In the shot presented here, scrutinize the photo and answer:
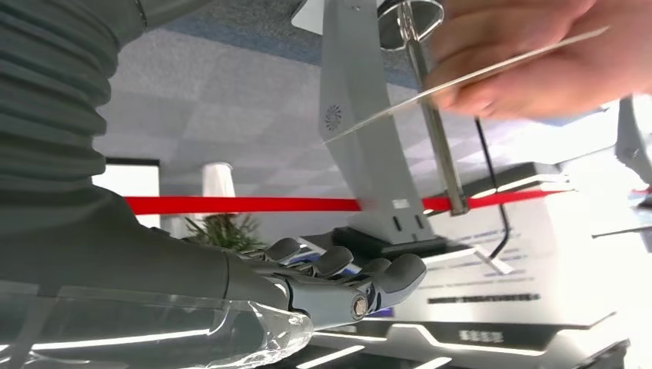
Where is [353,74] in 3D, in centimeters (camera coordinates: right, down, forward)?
(8.7, -35.6, 113.3)

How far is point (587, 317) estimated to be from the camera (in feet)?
11.53

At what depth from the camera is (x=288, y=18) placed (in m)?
1.34

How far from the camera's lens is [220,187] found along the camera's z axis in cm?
279.7

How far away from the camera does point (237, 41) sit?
4.673 feet

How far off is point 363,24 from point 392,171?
0.55m

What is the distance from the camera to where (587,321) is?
3.50 m

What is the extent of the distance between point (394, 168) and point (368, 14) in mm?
588

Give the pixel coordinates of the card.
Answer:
(463, 80)

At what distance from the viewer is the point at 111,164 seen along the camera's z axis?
2290mm

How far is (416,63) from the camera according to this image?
4.721ft

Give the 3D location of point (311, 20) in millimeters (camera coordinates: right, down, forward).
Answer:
(-58, -629, 1324)

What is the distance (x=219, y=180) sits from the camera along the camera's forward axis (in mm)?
2802

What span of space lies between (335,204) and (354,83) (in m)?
0.41
